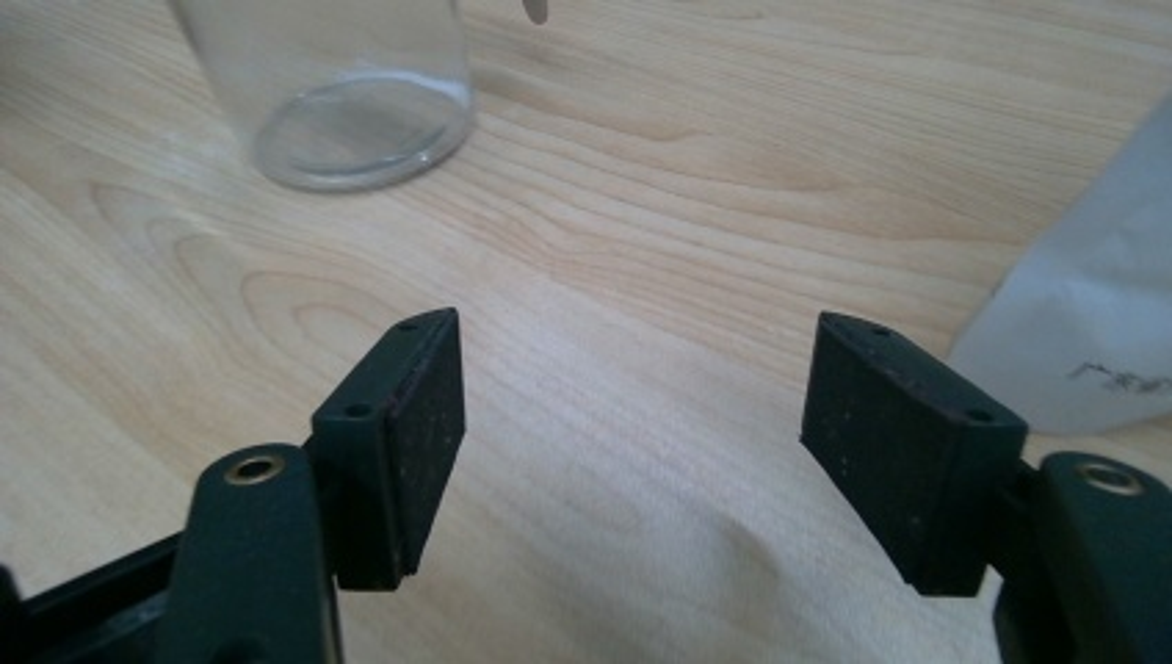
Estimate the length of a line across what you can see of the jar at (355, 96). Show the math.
Real size ≈ 7.3 cm
Edge pixels: (216, 96), (471, 96)
Size in pixels = 471 − 216 = 255 px
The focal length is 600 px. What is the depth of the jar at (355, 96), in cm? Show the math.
Distance from the camera = focal length × real size / size in pixels = 600 × 7.3 / 255 = 17.2 cm
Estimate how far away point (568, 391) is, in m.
0.140
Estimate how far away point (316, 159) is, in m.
0.178
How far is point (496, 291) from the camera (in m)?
0.160
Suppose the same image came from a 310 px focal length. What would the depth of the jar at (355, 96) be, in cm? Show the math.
Distance from the camera = focal length × real size / size in pixels = 310 × 7.3 / 255 = 8.9 cm
